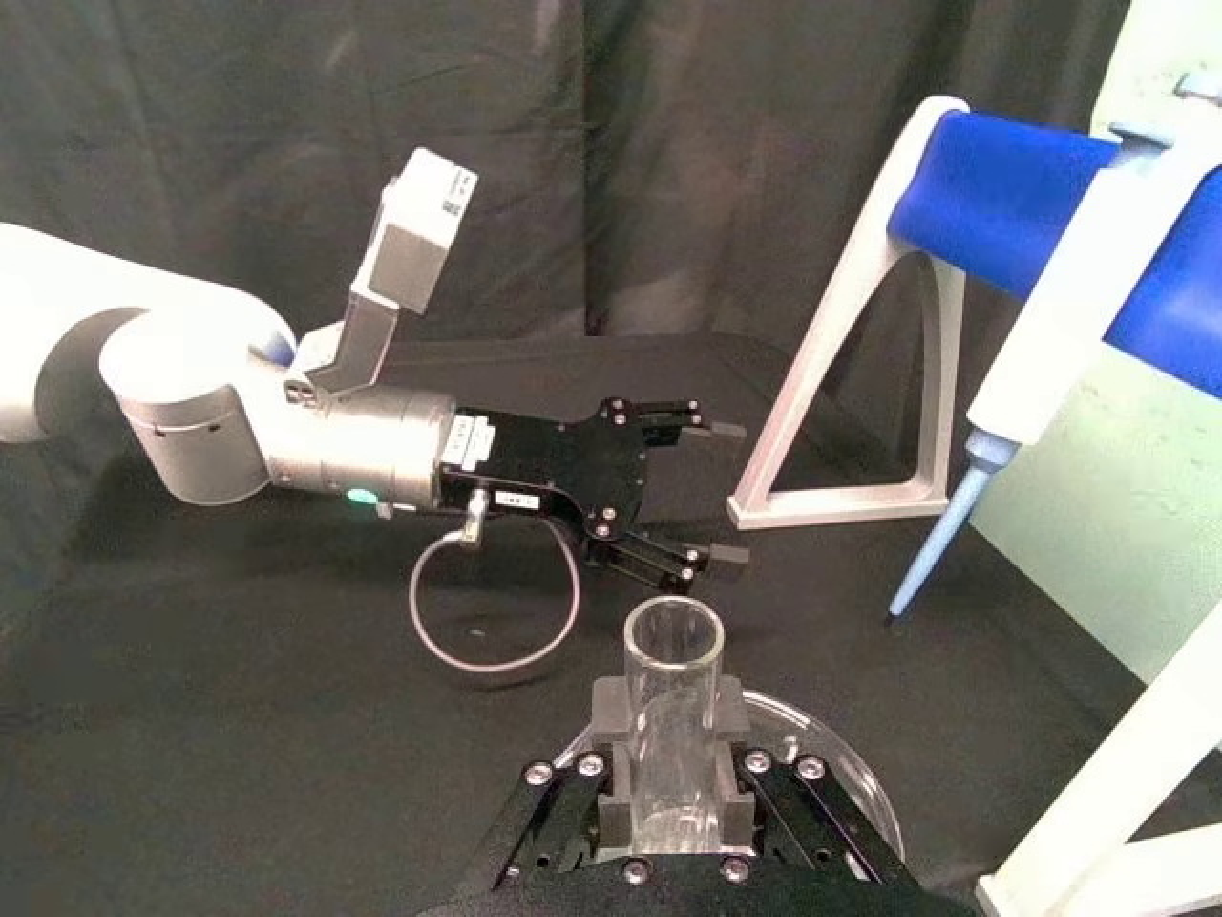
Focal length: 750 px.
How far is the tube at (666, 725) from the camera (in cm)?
13.7
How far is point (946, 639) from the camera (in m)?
0.437
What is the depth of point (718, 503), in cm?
53.9
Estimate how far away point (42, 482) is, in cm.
77.4
